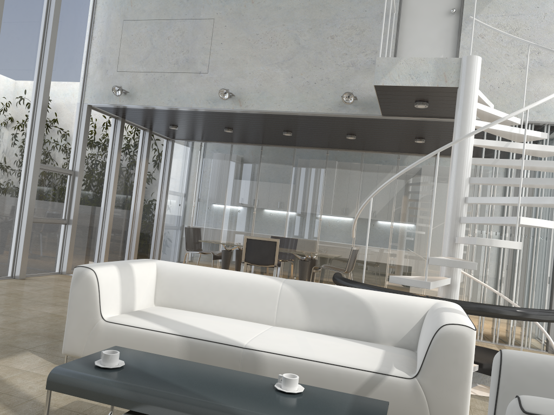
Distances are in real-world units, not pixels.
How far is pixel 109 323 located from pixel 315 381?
55.9 inches

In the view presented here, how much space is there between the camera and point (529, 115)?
5.76 meters

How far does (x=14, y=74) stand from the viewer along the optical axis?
630 cm

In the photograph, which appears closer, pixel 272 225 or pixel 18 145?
pixel 18 145

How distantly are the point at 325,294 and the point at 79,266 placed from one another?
5.71ft

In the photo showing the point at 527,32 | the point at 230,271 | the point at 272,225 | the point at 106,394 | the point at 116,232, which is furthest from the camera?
the point at 272,225

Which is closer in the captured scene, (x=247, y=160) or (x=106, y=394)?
(x=106, y=394)

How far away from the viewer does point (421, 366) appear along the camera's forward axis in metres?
2.62

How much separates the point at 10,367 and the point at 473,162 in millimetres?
4293

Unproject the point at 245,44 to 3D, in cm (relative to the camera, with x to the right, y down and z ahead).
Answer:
(-44, -233, 685)

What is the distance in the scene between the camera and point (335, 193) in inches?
359

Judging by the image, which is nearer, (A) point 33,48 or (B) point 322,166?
(A) point 33,48

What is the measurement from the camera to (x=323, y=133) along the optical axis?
7.83 m

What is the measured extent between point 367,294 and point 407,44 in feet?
13.4

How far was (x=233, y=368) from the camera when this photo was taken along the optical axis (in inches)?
114

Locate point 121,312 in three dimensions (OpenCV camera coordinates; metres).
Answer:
(-1.11, 0.75, 3.42)

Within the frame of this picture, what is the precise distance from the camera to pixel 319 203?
9.17m

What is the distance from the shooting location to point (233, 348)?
9.60 ft

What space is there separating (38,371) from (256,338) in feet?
4.73

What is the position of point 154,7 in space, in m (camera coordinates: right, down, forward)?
(-1.87, -3.05, 7.31)

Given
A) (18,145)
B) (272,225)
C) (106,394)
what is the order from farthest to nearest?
1. (272,225)
2. (18,145)
3. (106,394)

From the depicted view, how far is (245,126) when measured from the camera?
312 inches

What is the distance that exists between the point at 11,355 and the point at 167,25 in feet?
17.8
